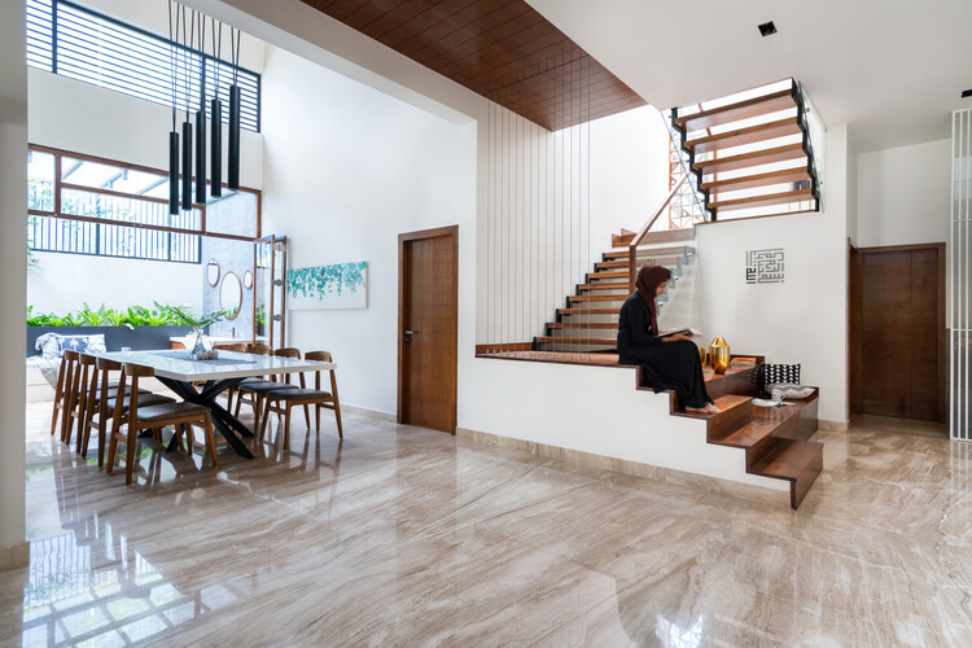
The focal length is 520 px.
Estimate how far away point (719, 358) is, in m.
4.88
